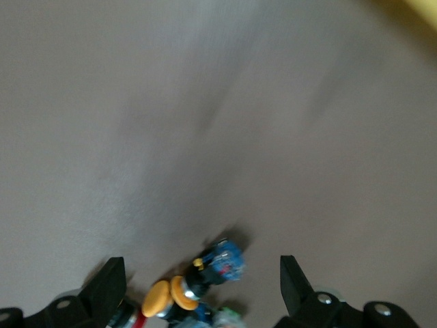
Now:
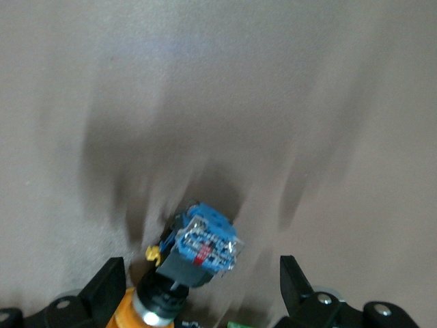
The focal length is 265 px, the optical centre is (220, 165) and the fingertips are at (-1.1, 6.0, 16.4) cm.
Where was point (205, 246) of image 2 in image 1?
[227, 266]
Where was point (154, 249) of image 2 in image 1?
[198, 259]
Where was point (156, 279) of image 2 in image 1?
[196, 276]
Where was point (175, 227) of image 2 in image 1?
[212, 251]
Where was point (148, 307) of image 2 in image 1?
[190, 288]
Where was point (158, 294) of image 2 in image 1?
[196, 283]
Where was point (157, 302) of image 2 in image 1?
[195, 287]
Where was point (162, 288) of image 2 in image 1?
[199, 281]
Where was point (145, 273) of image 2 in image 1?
[190, 271]
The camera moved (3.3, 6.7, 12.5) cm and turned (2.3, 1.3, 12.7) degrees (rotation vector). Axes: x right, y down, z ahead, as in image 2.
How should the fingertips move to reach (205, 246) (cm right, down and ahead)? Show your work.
Match in image 1: (227, 266)
Lens distortion: small
With the camera's turn undone = (227, 266) rotated by (-2.3, -1.3, -12.7) degrees = (245, 275)
Disparity in x = 245 − 205 = 40 px
Pixels from centre = 245 − 220 = 25 px
Depth = (focal length × move right − pixels from centre × move ahead) / disparity = (265 × 3.3 − 25 × 12.5) / 40 = (874.5 − 312.5) / 40 = 562 / 40 = 14.1 cm
Right of the camera = (x − centre x) × depth / focal length = (205 − 220) × 14.1 / 265 = -0.8 cm
Down from the camera = (y − centre y) × depth / focal length = (246 − 165) × 14.1 / 265 = 4.3 cm
From the fingertips = (right, down, depth) − fingertips = (-0.8, 4.3, 14.1) − (-1.1, 6.0, 16.4) = (0.3, -1.7, -2.3) cm
Between the fingers? no
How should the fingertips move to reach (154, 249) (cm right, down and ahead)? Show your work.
Match in image 1: (198, 259)
Lens distortion: small
With the camera's turn undone = (198, 259) rotated by (-2.3, -1.3, -12.7) degrees = (214, 274)
Disparity in x = 214 − 154 = 60 px
Pixels from centre = 214 − 220 = -6 px
Depth = (focal length × move right − pixels from centre × move ahead) / disparity = (265 × 3.3 − (-6) × 12.5) / 60 = (874.5 − (-75)) / 60 = 949.5 / 60 = 15.8 cm
Right of the camera = (x − centre x) × depth / focal length = (154 − 220) × 15.8 / 265 = -3.9 cm
Down from the camera = (y − centre y) × depth / focal length = (249 − 165) × 15.8 / 265 = 5.0 cm
From the fingertips = (right, down, depth) − fingertips = (-3.9, 5.0, 15.8) − (-1.1, 6.0, 16.4) = (-2.8, -1.0, -0.6) cm
Between the fingers? maybe
